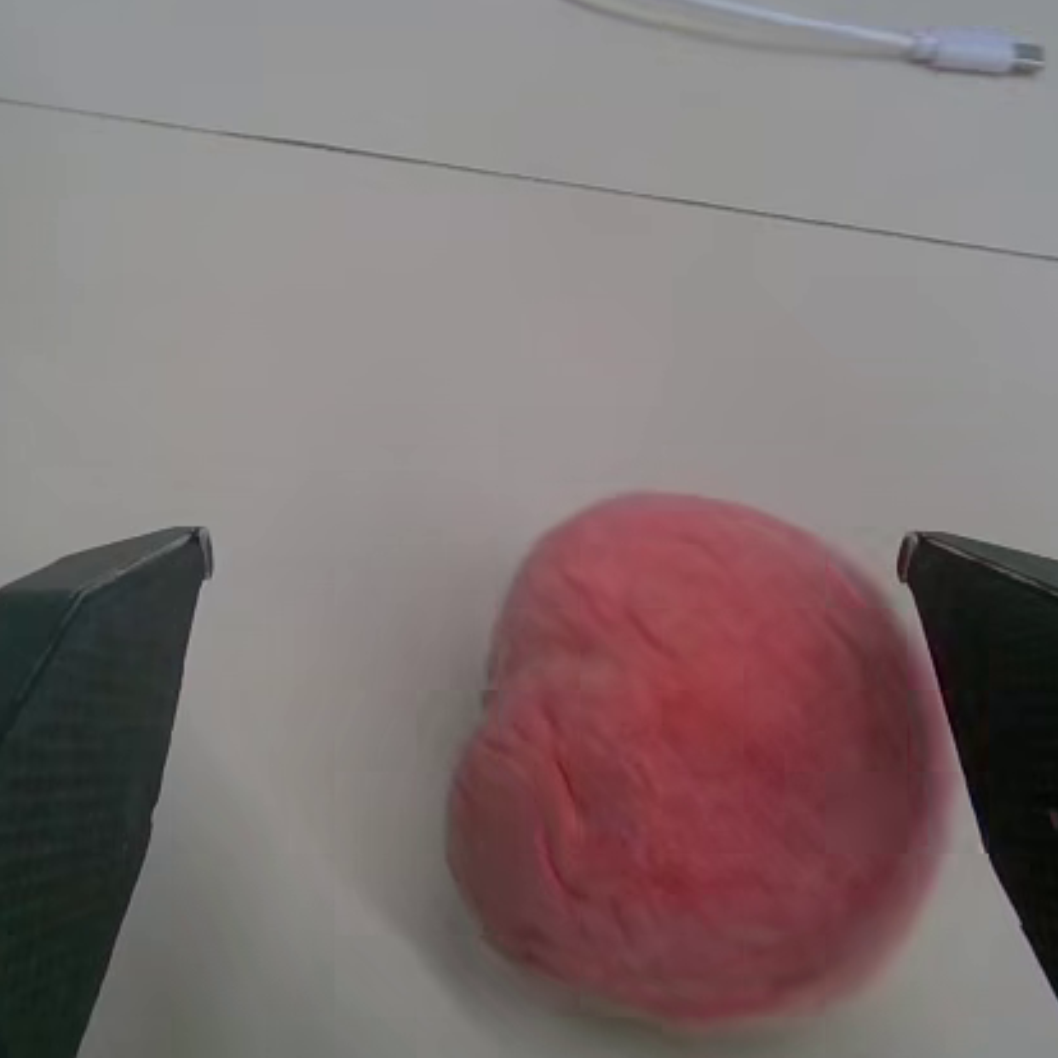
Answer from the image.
Before I do anything, I need to know how wide the round pinkish-red peach is. [m]
0.046
Compute the depth of the round pinkish-red peach in camera coordinates. [m]
0.095
